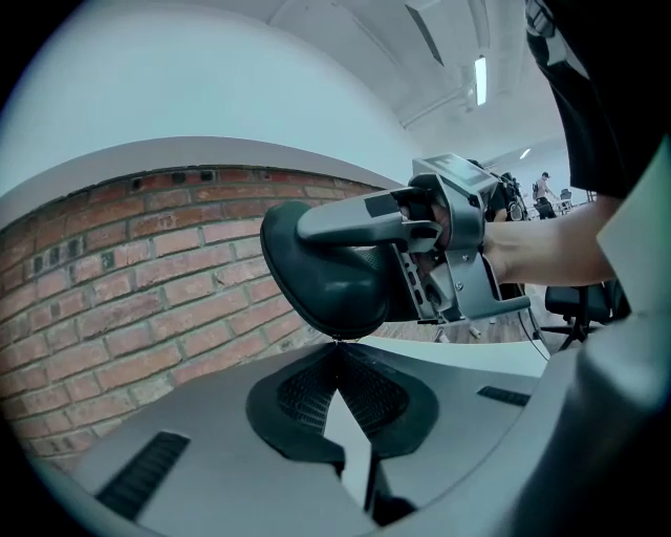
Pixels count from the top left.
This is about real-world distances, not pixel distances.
Tell me the distance between the point at 339,203 and the point at 463,281. ~10.1cm
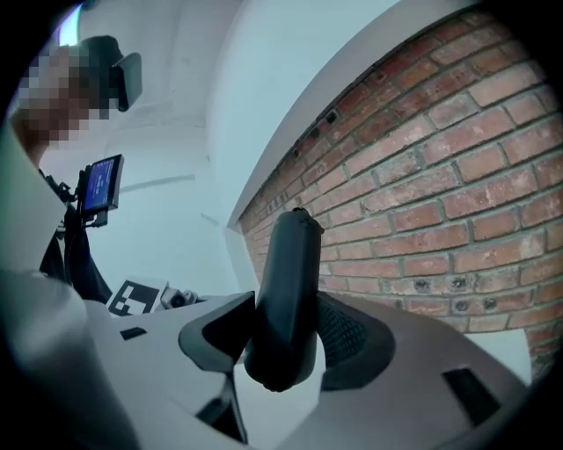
Tell me the distance between the point at 242,232 and the case at 286,299. ~136.0cm
